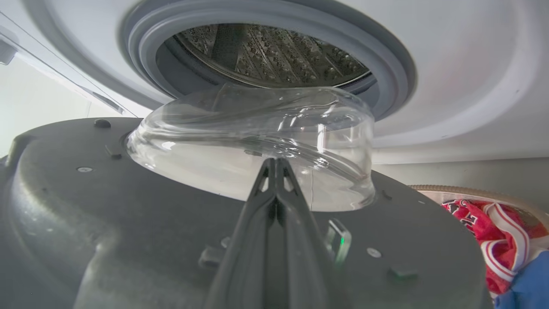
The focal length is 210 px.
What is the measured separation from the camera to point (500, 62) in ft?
0.477

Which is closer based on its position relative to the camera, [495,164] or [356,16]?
[356,16]

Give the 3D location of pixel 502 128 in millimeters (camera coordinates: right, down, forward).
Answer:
(254, -25, 221)

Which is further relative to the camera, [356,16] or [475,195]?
[475,195]

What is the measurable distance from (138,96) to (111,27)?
0.190m

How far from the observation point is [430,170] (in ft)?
1.721

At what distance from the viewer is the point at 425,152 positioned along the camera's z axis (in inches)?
14.58

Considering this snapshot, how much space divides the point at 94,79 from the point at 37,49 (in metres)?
0.065

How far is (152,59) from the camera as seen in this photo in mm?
229

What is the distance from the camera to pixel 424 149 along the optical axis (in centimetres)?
36.1

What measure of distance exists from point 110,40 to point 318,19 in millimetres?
198

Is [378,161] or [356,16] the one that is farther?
[378,161]

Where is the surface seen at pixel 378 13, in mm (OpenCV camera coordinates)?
(68, -88, 132)

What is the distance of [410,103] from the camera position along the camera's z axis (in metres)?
0.244

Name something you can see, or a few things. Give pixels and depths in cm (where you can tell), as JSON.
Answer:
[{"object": "washing machine", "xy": [450, 85], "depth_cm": 19.1}, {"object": "bulging glass bowl", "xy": [257, 137]}]

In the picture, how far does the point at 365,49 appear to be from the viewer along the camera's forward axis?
0.167 metres

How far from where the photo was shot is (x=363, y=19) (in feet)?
0.463

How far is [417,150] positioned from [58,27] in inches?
19.62
